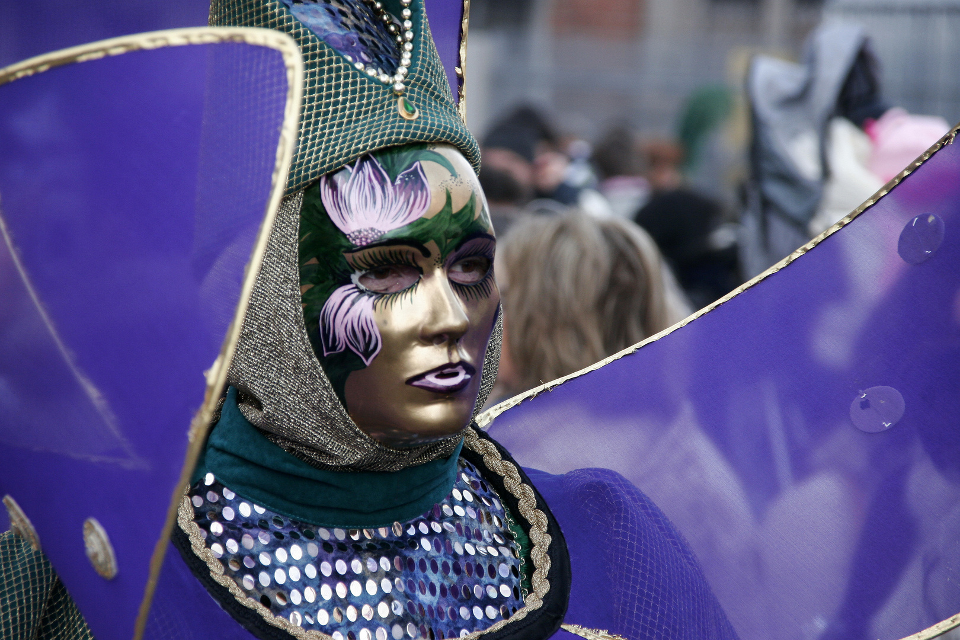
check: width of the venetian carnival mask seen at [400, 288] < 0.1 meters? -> No
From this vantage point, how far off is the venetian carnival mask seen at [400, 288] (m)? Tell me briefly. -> It's roughly 1.18 meters from the lens.
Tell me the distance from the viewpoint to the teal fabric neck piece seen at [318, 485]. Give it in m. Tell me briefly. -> Its depth is about 1.23 meters.
